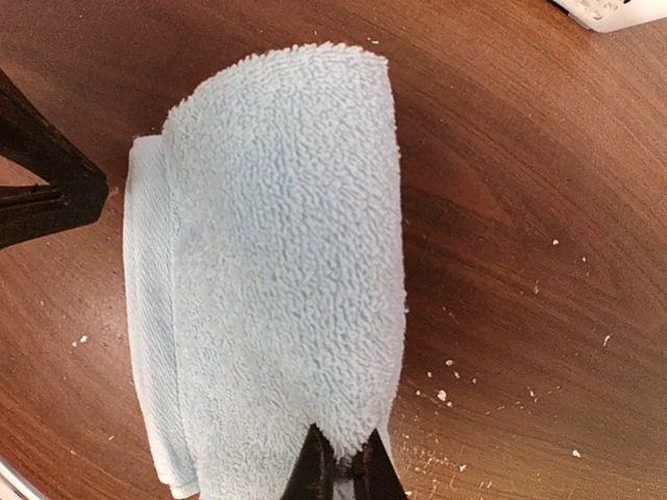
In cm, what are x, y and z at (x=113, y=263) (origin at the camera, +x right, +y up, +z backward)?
(-10.2, -0.7, -13.7)

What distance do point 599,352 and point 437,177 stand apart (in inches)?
5.21

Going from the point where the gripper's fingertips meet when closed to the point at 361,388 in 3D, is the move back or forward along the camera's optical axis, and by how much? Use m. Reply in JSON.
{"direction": "back", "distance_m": 0.018}

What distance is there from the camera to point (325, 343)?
0.08 meters

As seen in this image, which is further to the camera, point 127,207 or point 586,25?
point 586,25

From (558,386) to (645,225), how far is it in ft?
0.36

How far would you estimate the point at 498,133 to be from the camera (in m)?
0.15

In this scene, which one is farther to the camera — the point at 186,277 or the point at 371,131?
the point at 186,277

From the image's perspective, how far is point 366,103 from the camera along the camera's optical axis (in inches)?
3.04

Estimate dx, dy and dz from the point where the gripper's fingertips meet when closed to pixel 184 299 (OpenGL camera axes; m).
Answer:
(-0.052, 0.038, -0.016)

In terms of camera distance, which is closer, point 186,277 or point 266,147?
point 266,147

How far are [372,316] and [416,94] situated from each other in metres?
0.12

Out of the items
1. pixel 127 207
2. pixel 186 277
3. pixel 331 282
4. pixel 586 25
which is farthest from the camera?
pixel 586 25

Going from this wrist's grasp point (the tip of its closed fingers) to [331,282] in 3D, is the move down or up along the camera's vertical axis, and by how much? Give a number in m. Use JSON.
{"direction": "up", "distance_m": 0.047}

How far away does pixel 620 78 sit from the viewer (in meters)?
0.16

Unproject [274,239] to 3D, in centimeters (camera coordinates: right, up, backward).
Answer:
(-1.5, 0.2, -8.1)

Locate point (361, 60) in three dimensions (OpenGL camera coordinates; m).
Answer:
(0.005, 0.045, -0.077)

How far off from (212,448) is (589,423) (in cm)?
19.4

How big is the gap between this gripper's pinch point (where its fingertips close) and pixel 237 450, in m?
0.03

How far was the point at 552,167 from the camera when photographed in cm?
15.2

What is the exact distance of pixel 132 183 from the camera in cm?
13.1

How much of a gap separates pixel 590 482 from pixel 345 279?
0.728ft

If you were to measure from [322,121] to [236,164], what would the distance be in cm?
2.5

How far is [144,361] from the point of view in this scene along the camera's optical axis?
0.392ft

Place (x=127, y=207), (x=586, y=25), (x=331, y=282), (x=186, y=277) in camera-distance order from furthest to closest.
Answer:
(x=586, y=25) > (x=127, y=207) > (x=186, y=277) > (x=331, y=282)

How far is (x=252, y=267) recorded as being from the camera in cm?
8.4

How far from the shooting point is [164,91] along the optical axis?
14.2 centimetres
